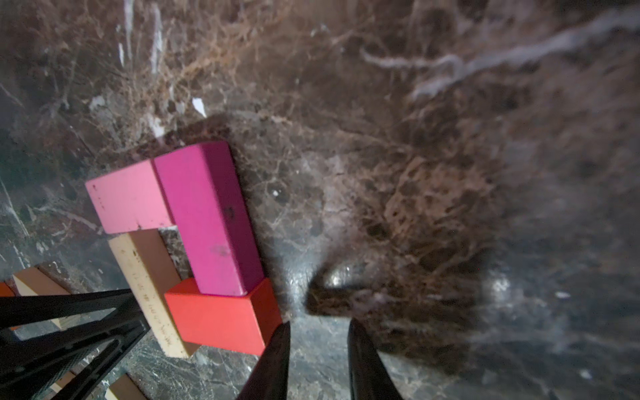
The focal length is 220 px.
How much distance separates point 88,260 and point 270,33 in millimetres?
219

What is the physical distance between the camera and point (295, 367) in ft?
0.386

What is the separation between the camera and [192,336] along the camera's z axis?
0.119 meters

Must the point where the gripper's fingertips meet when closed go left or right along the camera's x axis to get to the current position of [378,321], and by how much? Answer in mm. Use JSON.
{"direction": "right", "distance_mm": 24}

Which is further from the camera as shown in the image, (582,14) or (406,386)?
(406,386)

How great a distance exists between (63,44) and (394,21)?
0.553 feet

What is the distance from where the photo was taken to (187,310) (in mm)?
114

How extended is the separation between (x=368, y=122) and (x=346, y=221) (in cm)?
3.3

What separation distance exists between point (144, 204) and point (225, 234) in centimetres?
4.7

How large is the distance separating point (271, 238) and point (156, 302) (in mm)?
85

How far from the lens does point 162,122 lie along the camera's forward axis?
0.348ft

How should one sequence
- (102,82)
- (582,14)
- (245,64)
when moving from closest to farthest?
1. (582,14)
2. (245,64)
3. (102,82)

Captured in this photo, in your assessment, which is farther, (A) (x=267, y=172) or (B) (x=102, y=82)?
(B) (x=102, y=82)

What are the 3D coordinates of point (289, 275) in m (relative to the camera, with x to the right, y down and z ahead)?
(-0.013, 0.030, 0.102)

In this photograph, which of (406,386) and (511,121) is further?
(406,386)

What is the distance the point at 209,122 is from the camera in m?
0.095

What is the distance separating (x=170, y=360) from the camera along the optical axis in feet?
0.562

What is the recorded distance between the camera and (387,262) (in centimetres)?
8.2

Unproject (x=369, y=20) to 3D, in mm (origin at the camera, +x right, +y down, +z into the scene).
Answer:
(15, -49, 64)

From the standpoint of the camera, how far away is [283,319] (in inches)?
4.36

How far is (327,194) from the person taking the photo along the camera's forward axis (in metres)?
0.084

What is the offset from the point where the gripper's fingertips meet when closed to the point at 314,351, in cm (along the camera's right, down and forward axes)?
(-0.2, 1.5, 1.4)

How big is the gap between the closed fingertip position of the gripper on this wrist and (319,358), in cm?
2.3

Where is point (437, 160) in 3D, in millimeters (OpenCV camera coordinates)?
(36, -13, 67)

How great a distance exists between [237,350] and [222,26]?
0.129m

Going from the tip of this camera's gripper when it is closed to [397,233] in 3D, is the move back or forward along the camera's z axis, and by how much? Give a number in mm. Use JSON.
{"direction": "back", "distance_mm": 18}

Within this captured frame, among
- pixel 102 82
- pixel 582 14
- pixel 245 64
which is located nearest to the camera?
pixel 582 14
